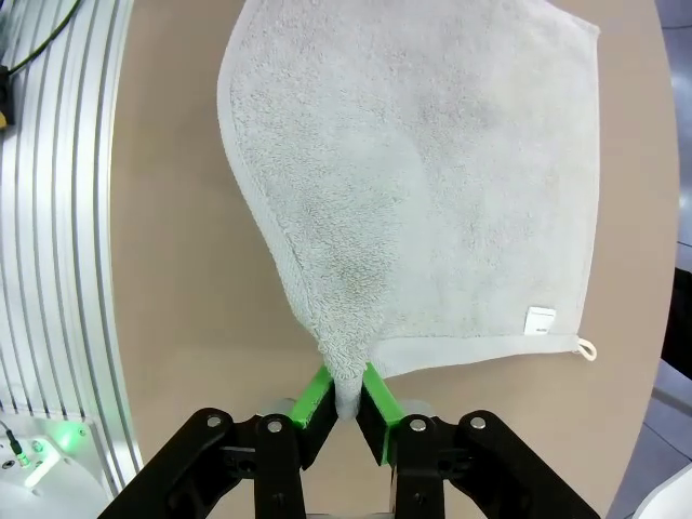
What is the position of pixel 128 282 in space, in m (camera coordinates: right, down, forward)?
(-0.161, 0.011, 0.256)

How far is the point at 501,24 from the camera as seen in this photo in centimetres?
26.2

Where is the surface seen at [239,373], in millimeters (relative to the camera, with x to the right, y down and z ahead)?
(-82, 80, 281)

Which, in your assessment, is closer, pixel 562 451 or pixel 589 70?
pixel 589 70

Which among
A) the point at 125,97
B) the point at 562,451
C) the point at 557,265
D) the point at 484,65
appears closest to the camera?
the point at 125,97

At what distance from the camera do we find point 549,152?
0.281 metres

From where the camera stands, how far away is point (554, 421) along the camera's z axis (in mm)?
350

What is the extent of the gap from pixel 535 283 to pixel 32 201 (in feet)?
1.740

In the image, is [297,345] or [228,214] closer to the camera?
[228,214]

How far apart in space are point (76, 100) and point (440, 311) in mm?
443

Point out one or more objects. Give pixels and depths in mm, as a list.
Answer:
- towel [433, 184]: 276 mm

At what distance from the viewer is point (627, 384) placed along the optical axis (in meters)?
0.372

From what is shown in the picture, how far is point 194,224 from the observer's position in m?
0.260

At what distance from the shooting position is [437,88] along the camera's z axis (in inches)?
9.94

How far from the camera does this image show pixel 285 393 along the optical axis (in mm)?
290

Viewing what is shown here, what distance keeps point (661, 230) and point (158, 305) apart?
1.692ft

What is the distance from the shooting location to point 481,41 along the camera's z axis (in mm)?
255

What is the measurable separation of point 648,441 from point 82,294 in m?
2.330
